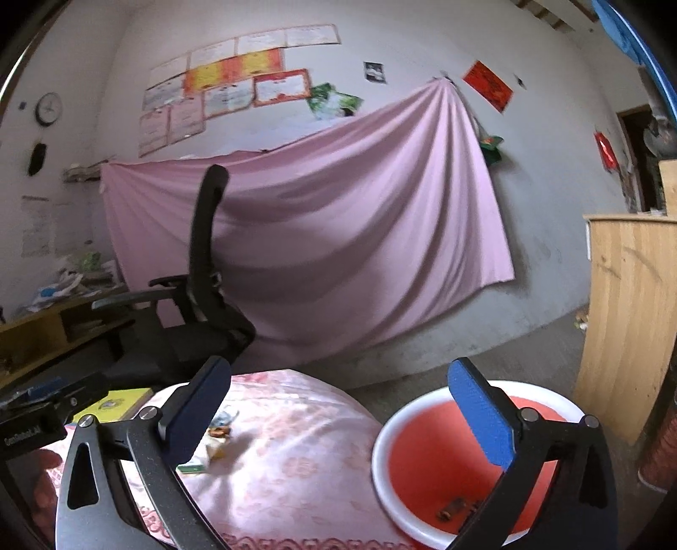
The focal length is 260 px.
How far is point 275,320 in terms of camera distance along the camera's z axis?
1.056 metres

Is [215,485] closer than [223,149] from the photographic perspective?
Yes

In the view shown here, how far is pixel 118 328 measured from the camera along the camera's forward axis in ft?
2.661

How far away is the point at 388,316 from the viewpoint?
1098 millimetres

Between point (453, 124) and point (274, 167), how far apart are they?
0.895 metres

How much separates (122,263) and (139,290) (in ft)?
0.509

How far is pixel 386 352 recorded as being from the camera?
1192mm

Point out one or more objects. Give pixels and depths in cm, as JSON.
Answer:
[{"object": "red basin", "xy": [427, 449], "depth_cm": 28.6}]

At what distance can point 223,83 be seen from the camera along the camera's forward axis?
3.108ft

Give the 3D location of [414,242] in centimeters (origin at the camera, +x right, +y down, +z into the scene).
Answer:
(34.2, -17.3, 107.6)

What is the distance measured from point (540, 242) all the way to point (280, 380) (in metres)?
1.609

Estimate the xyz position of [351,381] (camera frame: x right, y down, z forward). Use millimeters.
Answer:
(80, 481, 1196)

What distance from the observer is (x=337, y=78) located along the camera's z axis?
1.003m

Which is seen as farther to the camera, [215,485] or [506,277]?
[506,277]

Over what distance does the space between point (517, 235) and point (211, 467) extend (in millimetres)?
1582

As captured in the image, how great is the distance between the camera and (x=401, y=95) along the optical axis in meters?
1.041

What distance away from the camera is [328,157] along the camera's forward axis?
3.302 ft

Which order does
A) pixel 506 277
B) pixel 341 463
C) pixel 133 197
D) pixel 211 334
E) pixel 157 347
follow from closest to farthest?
pixel 341 463, pixel 157 347, pixel 211 334, pixel 133 197, pixel 506 277
